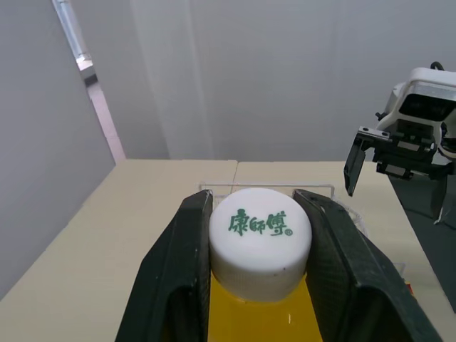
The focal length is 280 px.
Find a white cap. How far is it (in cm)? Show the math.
Pixel: (260, 231)
Edges: (260, 188), (260, 301)
Size in pixels = 301 - 188 = 113 px
Actual size ~ 3.4 cm
Distance = focal length * actual size / size in pixels = 280 * 3.4 / 113 = 8.4 cm
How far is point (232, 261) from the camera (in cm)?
7.4
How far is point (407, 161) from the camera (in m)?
0.27
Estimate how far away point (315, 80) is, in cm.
87.4
